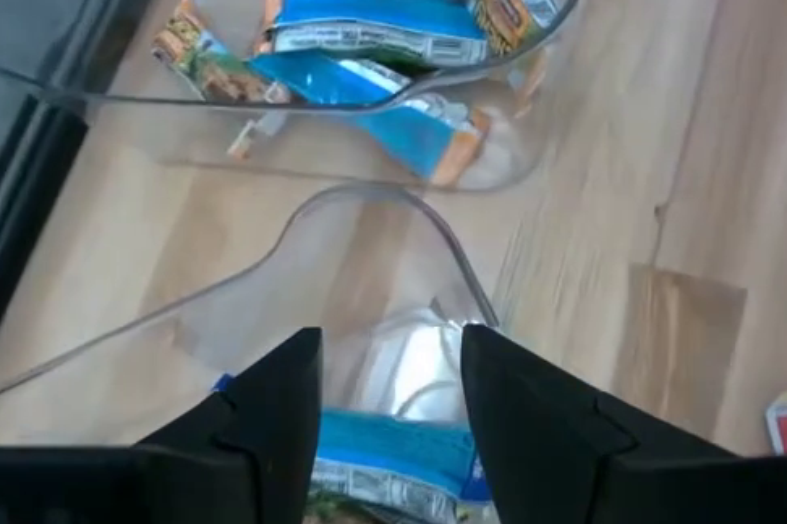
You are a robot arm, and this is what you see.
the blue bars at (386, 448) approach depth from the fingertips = 0.067 metres
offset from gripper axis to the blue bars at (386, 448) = right: 0.005 metres, down: 0.080 metres
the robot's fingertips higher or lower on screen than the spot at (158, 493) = higher
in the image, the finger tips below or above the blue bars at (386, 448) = above
